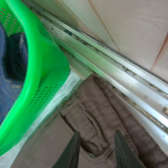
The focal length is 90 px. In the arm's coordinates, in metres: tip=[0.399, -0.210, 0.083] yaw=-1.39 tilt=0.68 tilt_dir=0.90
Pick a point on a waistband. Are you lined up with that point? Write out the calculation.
Waistband: at (99, 94)
Spot straight below the gripper: (114, 117)
Offset right in the picture ~ -0.025 m
Offset up in the picture ~ 0.033 m
Picture right, in the arm's axes = (cos(yaw), sin(yaw)) = (cos(-1.39), sin(-1.39)) = (0.180, -0.984)
Picture up, in the arm's axes = (-sin(yaw), cos(yaw)) = (0.984, 0.180)
Move = offset right * picture right + offset up * picture up = -0.025 * (0.180, -0.984) + 0.033 * (0.984, 0.180) = (0.028, 0.031) m
Goal = tip + move = (0.399, -0.210) + (0.028, 0.031) = (0.427, -0.179) m
Distance to move = sqrt(0.028**2 + 0.031**2) = 0.042 m
Lined up (within 0.02 m)? 0.042 >= 0.02, so no
